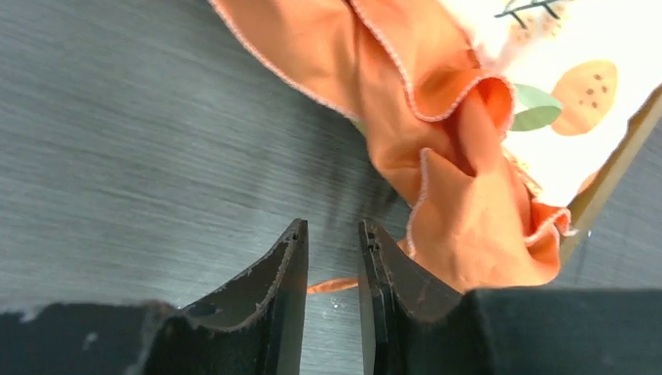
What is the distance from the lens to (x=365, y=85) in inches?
6.65

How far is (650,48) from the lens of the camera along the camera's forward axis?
6.88 inches

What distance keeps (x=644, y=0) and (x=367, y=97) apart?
0.391 feet

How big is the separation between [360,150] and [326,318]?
114 mm

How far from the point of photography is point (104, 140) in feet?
0.731

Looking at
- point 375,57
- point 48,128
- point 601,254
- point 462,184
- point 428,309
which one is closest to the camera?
point 428,309

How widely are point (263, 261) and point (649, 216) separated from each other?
458 mm

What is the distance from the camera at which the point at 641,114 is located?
225mm

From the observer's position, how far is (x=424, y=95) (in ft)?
0.572

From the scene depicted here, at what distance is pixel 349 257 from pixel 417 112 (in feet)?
0.459

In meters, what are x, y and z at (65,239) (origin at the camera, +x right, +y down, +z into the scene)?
(-0.136, 0.026, 0.220)

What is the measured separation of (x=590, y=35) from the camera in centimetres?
16.2

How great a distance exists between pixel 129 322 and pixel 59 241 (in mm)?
223

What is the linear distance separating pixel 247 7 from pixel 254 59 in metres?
0.093

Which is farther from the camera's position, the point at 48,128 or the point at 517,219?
the point at 48,128

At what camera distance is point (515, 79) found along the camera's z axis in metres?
0.182

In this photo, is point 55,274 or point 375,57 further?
point 55,274

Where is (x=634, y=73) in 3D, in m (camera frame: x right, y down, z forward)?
(0.132, -0.050, 0.176)

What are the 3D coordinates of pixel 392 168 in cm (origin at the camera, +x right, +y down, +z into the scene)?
(2.7, -0.8, 18.0)

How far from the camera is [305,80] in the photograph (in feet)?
0.585

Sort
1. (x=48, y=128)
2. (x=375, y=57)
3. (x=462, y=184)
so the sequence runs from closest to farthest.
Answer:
(x=462, y=184) → (x=375, y=57) → (x=48, y=128)

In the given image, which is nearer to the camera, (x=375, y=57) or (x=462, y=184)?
(x=462, y=184)

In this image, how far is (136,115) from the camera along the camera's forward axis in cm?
22.8
